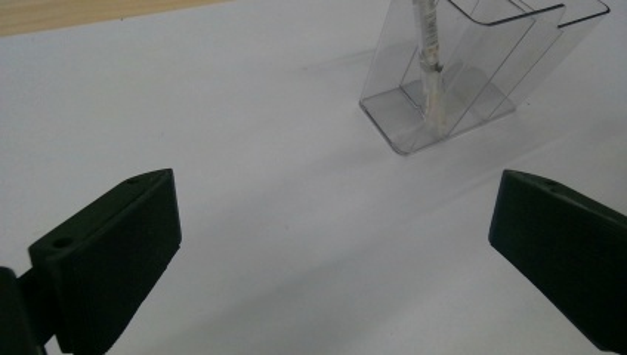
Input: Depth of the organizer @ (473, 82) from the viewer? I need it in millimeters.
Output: 179
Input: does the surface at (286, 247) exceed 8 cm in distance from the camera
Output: yes
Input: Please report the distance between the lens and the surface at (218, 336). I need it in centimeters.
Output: 15.3
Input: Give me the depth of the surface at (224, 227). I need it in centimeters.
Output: 18.2
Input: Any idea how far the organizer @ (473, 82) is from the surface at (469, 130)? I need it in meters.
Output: 0.075
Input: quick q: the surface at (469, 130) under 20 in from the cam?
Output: yes
